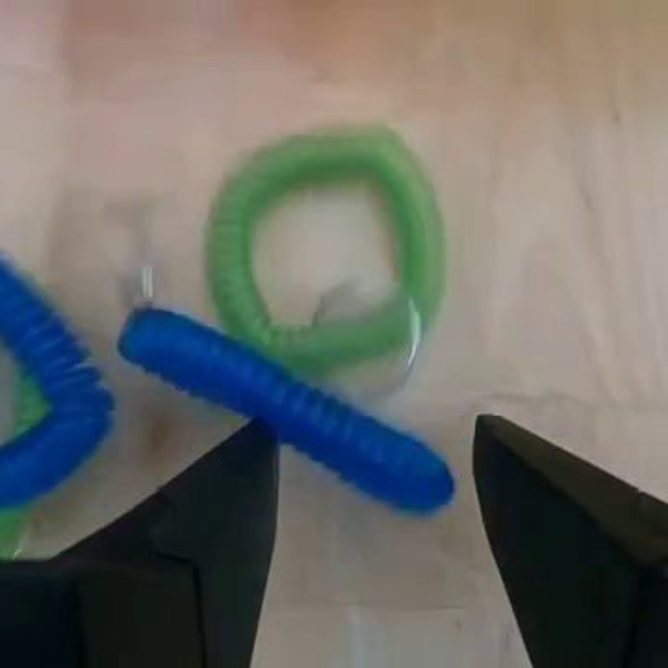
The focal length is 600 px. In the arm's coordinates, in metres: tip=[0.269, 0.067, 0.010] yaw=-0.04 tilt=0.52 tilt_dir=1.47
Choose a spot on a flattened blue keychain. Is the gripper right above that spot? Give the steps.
Flattened blue keychain: pixel (282, 412)
Where the gripper would land: (375, 441)
Error right in the image: about -0.016 m
Error up in the image: about 0.005 m
Image right, in the arm's axes = (cos(yaw), sin(yaw)) = (cos(-0.04), sin(-0.04)) = (0.999, -0.040)
Image up, in the arm's axes = (-sin(yaw), cos(yaw)) = (0.040, 0.999)
Move = error right * image right + error up * image up = -0.016 * (0.999, -0.040) + 0.005 * (0.040, 0.999) = (-0.016, 0.006) m
New position = tip + move = (0.269, 0.067) + (-0.016, 0.006) = (0.253, 0.073) m
Length of the move = sqrt((-0.016)^2 + 0.006^2) = 0.017 m
Lined up (within 0.02 m)? 0.017 < 0.02, so yes
